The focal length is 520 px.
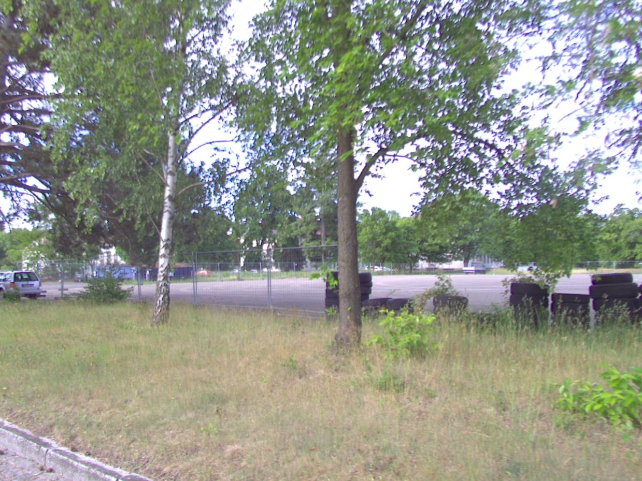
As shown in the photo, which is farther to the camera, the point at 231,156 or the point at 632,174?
the point at 231,156

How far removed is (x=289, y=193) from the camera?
1030cm

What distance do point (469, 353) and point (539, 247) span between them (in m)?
2.52

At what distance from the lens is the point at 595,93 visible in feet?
9.34

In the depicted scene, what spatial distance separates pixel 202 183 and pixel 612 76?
8.42 m

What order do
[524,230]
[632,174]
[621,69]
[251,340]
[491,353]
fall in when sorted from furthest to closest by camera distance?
1. [524,230]
2. [251,340]
3. [491,353]
4. [632,174]
5. [621,69]

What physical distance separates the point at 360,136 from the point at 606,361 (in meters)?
4.06

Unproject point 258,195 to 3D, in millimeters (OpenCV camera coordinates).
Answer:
(-1418, -967, 11558)

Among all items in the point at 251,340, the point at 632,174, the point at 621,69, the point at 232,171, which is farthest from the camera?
the point at 232,171

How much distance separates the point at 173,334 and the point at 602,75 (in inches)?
288

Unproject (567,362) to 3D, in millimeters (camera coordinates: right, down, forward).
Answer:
(2884, 1422, 6551)

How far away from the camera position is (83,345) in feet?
24.8

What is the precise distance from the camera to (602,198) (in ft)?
30.4

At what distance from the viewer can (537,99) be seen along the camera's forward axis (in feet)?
9.96

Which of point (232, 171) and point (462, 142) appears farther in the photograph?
point (232, 171)

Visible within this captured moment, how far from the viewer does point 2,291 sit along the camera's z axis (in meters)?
22.3

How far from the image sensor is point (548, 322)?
8537 millimetres

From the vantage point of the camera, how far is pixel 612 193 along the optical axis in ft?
30.4

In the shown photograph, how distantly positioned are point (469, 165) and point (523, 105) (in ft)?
14.0

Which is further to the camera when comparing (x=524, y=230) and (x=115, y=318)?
(x=115, y=318)

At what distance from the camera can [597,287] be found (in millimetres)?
9257

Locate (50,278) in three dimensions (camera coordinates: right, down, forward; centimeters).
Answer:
(-3217, 431, 5759)

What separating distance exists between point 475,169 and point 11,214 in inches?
846
